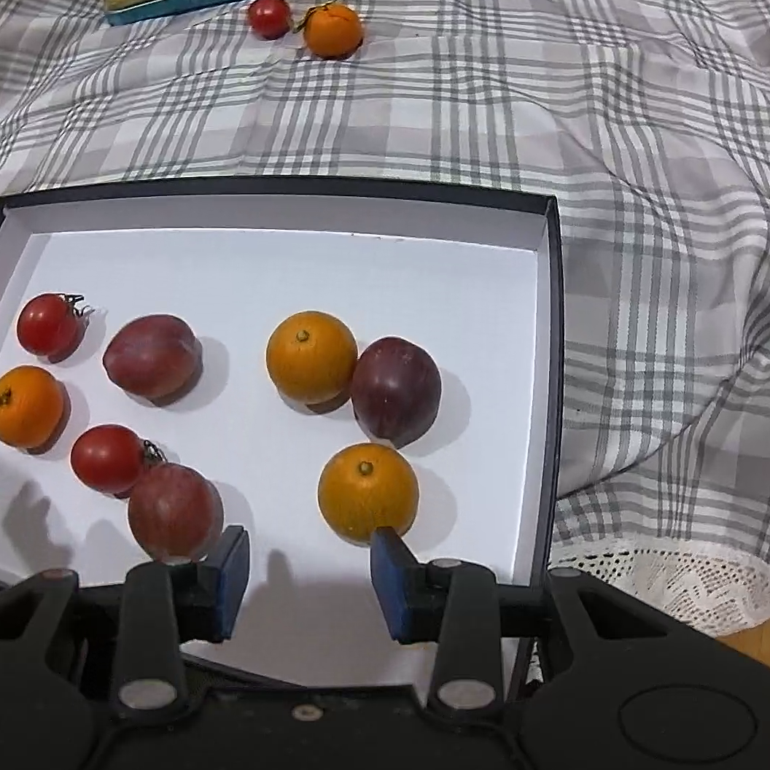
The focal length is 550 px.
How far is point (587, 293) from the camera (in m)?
0.252
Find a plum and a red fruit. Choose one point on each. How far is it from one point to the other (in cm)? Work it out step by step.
Plum: pixel (394, 380), depth ~ 21.4 cm
Red fruit: pixel (176, 508), depth ~ 21.5 cm
Difference in the image plane ~ 10.2 cm
Depth difference = 21.5 - 21.4 = 0.1 cm
Total distance = sqrt(difference in the image plane**2 + depth difference**2) = sqrt(10.2**2 + 0.1**2) = 10.2 cm
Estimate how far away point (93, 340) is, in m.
0.290
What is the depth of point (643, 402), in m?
0.234
